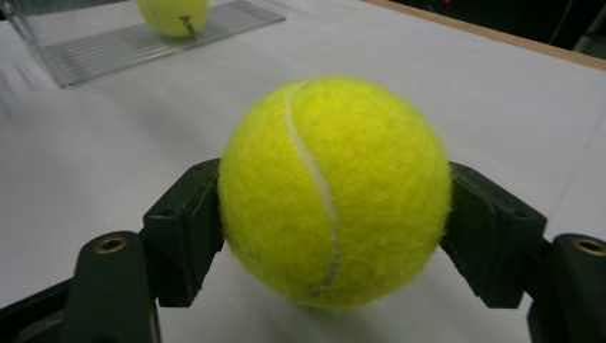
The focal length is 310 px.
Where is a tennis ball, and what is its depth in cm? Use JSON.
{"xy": [335, 167], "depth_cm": 6.9}
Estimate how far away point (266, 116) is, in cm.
7.8
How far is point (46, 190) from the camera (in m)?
0.169
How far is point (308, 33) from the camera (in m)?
0.343
